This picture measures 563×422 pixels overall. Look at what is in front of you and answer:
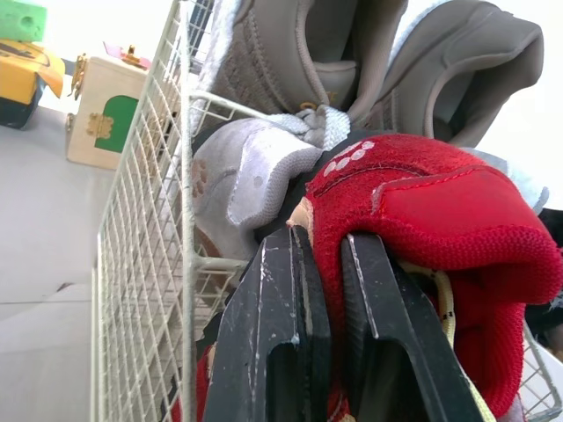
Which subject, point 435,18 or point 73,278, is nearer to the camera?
point 435,18

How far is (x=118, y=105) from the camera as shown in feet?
1.272

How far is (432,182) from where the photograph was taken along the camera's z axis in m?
0.072

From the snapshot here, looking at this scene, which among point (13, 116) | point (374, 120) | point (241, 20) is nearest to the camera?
point (241, 20)

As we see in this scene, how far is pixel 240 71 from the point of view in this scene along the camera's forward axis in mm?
175

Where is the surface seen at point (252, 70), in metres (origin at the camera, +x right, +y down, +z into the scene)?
(-0.015, -0.069, 0.173)

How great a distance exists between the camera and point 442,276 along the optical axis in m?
0.081

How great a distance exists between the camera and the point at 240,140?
13.8cm

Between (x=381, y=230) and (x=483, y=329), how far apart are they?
0.127ft

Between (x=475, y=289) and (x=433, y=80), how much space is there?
6.64 inches

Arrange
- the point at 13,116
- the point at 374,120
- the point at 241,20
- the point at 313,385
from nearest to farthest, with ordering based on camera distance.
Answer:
the point at 313,385 → the point at 241,20 → the point at 374,120 → the point at 13,116

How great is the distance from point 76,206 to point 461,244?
1.275ft

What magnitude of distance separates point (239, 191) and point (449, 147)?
2.77 inches

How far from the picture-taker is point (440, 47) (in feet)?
0.669

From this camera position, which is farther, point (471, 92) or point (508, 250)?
point (471, 92)

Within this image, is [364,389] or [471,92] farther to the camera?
[471,92]

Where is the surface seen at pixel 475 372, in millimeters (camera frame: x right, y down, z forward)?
(45, 38, 82)

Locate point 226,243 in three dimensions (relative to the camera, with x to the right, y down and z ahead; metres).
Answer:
(-0.021, 0.012, 0.132)

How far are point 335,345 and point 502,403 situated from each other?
4.3 centimetres

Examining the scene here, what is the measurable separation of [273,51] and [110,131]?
30.7 cm

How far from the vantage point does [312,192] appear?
9.4 cm

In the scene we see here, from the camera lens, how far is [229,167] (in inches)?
5.32

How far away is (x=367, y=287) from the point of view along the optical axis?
0.062m
